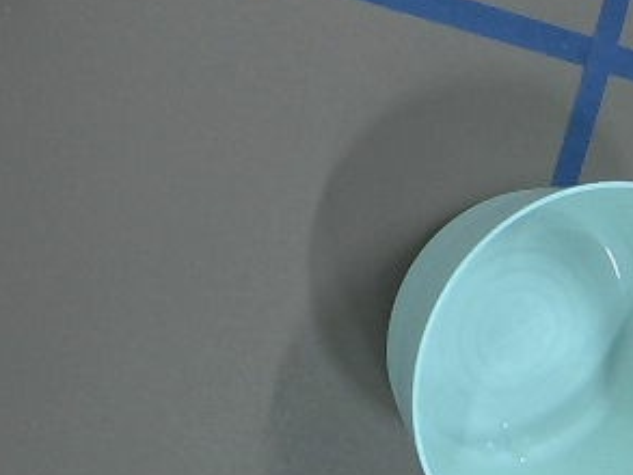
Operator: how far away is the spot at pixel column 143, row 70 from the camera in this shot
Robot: approx. 28.9 cm
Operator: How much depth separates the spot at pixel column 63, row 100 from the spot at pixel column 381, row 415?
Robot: approx. 5.7 cm
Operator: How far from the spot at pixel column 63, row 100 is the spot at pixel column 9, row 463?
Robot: approx. 11.1 cm
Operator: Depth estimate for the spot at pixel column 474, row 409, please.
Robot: approx. 34.5 cm
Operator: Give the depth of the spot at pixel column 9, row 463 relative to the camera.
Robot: approx. 30.4 cm
